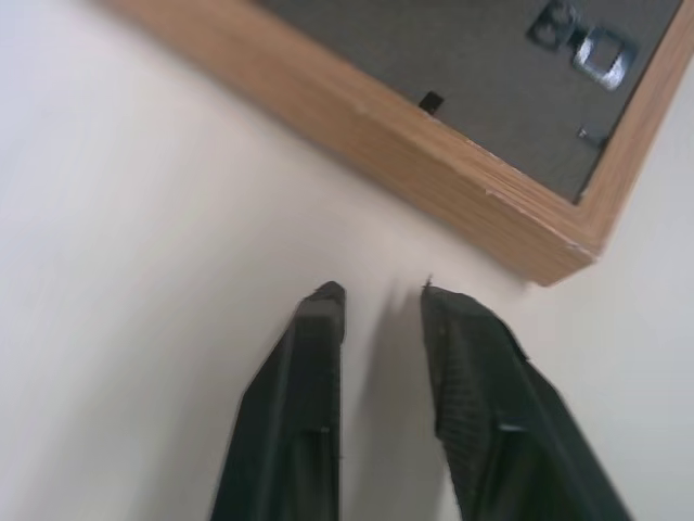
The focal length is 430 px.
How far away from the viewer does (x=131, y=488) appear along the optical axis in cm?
8.6

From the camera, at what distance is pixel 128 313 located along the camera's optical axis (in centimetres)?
10.2

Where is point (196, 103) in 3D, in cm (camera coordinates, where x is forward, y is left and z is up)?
(12.3, 4.3, 4.6)

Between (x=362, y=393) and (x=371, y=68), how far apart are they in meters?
0.077

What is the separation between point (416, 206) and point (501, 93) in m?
0.035

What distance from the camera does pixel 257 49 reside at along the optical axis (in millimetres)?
99

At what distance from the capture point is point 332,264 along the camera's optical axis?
0.110m

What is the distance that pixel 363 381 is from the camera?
9.8cm

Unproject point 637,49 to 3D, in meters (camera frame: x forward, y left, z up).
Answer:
(0.108, -0.074, 0.055)

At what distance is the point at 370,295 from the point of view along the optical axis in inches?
4.23

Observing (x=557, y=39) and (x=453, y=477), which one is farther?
(x=557, y=39)

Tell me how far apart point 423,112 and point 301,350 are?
0.196 ft

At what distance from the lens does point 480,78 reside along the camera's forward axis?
10.5cm

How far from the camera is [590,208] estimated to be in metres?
0.092

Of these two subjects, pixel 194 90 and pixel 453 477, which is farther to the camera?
pixel 194 90

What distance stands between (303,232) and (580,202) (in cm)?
6.6

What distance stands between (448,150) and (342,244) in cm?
3.6

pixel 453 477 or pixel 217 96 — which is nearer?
pixel 453 477

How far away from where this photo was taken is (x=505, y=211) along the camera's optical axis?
0.093 meters

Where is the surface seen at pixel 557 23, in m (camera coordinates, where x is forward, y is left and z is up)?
(0.113, -0.057, 0.064)

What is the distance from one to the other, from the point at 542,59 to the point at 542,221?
48 millimetres
